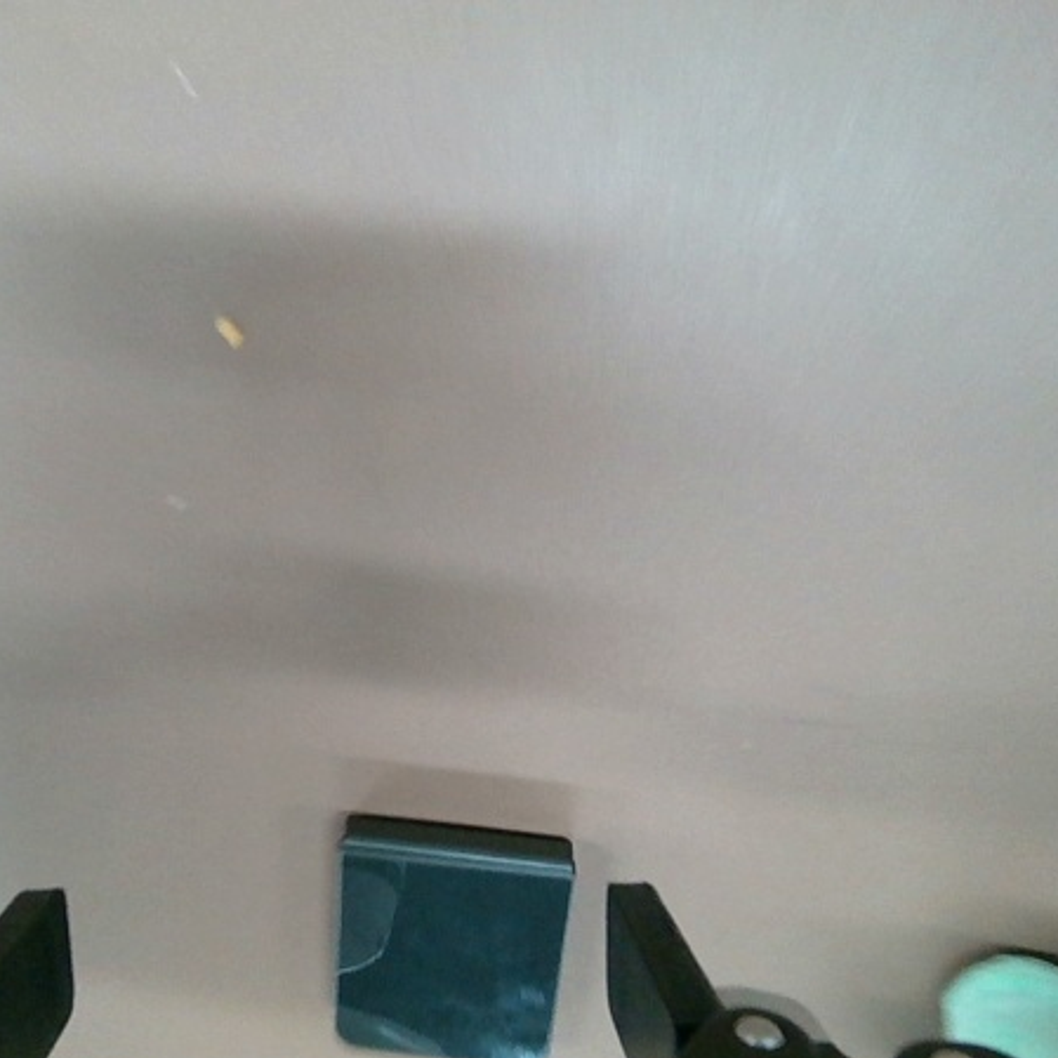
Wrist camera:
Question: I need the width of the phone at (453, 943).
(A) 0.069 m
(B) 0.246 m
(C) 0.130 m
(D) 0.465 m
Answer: A

